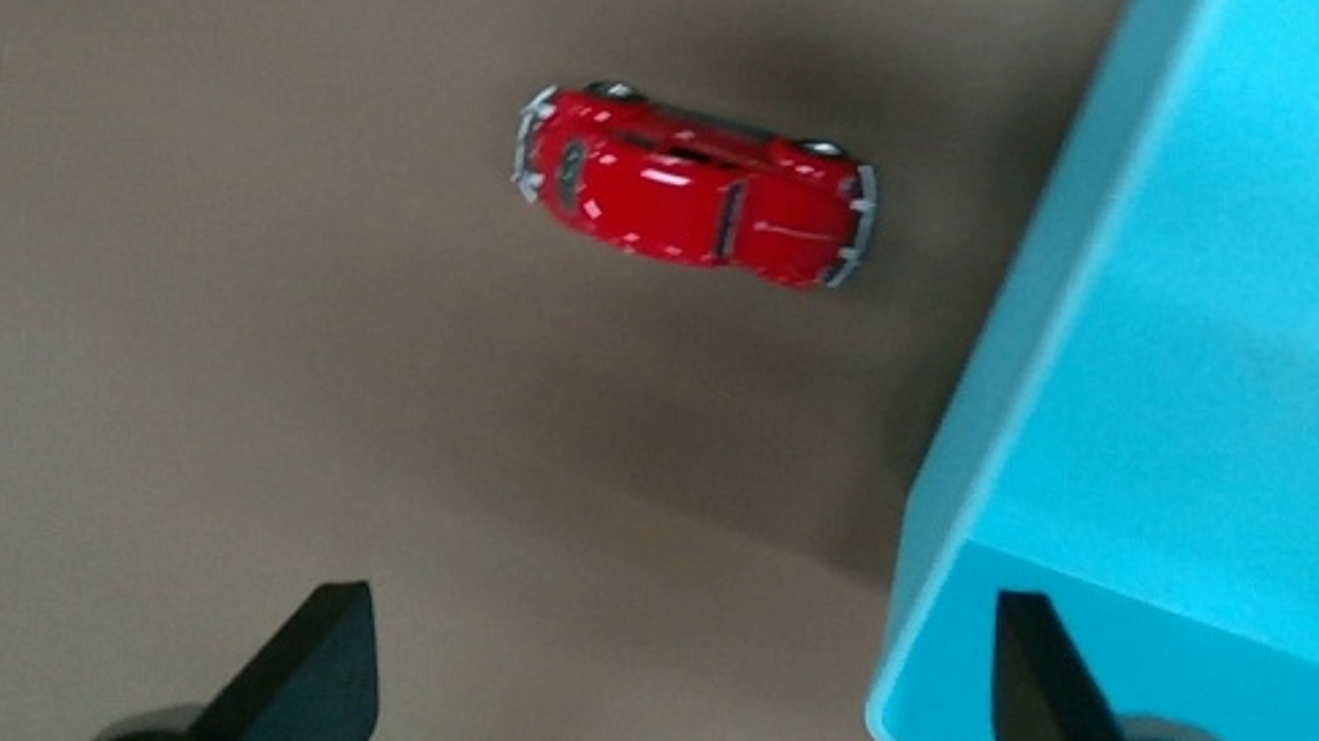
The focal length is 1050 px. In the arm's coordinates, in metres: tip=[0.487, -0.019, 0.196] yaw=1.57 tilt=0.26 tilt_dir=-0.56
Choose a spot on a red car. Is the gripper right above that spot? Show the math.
Red car: pixel (668, 183)
Spot straight below the gripper: (799, 241)
Offset right in the image ≈ -0.039 m
Offset up in the image ≈ 0.020 m
Image right, in the arm's axes = (cos(yaw), sin(yaw)) = (cos(1.57), sin(1.57)) = (0.001, 1.000)
Image up, in the arm's axes = (-sin(yaw), cos(yaw)) = (-1.000, 0.001)
Move = offset right · image right + offset up · image up = -0.039 · (0.001, 1.000) + 0.020 · (-1.000, 0.001) = (-0.020, -0.039) m
Goal = tip + move = (0.487, -0.019) + (-0.020, -0.039) = (0.467, -0.058) m
Length of the move = √((-0.020)² + (-0.039)²) = 0.044 m
Lined up (within 0.02 m)? 0.044 ≥ 0.02, so no
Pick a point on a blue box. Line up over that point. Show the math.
Blue box: pixel (1285, 413)
Spot straight below the gripper: (799, 241)
Offset right in the image ≈ 0.163 m
Offset up in the image ≈ -0.066 m
Image right, in the arm's axes = (cos(yaw), sin(yaw)) = (cos(1.57), sin(1.57)) = (0.001, 1.000)
Image up, in the arm's axes = (-sin(yaw), cos(yaw)) = (-1.000, 0.001)
Move = offset right · image right + offset up · image up = 0.163 · (0.001, 1.000) + (-0.066) · (-1.000, 0.001) = (0.066, 0.163) m
Goal = tip + move = (0.487, -0.019) + (0.066, 0.163) = (0.553, 0.144) m
Length of the move = √(0.066² + 0.163²) = 0.176 m
Lined up before moving (within 0.02 m)? 0.176 ≥ 0.02, so no
